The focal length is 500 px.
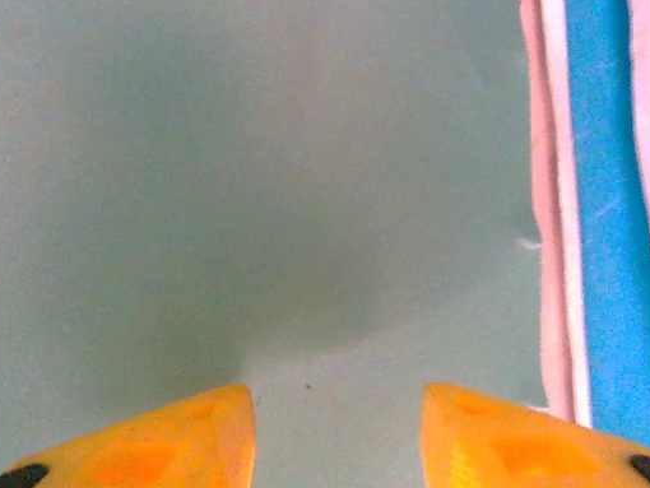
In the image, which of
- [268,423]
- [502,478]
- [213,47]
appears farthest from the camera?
[268,423]

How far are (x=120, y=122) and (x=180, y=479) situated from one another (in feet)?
0.191

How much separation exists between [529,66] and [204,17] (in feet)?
0.216

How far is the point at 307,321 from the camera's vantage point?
0.107 meters

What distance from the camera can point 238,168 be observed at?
0.093m

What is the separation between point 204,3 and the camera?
8.3 cm

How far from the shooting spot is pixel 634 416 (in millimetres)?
145

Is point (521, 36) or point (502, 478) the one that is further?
point (521, 36)

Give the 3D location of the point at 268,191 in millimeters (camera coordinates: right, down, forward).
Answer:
(-11, -10, 96)

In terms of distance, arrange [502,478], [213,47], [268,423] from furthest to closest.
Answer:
[268,423] → [213,47] → [502,478]

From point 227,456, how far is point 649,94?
0.378 ft

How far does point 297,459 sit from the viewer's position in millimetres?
119

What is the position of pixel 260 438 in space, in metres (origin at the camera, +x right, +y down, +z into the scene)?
(-0.014, 0.044, 0.114)

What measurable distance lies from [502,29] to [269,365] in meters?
0.084

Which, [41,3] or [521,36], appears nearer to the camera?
[41,3]

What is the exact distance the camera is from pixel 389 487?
128 millimetres

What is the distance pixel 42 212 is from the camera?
88mm

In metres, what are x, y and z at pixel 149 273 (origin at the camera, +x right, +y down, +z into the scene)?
(-0.033, 0.006, 0.096)

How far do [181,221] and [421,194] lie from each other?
0.159ft

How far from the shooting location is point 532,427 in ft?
0.240

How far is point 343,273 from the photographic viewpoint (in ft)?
0.347

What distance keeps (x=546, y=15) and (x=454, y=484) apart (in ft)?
0.295

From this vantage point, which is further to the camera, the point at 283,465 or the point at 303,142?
the point at 283,465
